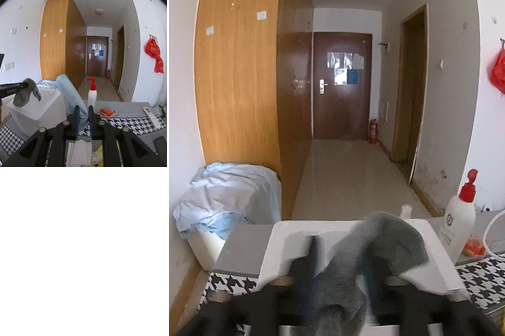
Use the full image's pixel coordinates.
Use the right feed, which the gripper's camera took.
Not the pixel distance, the real one: how far is the grey sock at pixel x=337, y=296 from the white foam box at pixel x=283, y=250? [centimetres]

11.2

What distance separates the cloth-covered bin at pixel x=229, y=196 from the camera? [centimetres]

99.6

Of the two, the white foam box at pixel x=283, y=250 and the grey sock at pixel x=337, y=296, which one is farther back?

white foam box

pixel x=402, y=134 further than 500 cm from cam
Answer yes or no.

No

Could you estimate how far pixel x=314, y=162 is from the camera? [centimetres]

284.4

Can you tell how far pixel x=485, y=155 is from the camera? [centimetres]

123.4

what is distance of pixel x=382, y=96 to the camera
[centimetres]

333.9

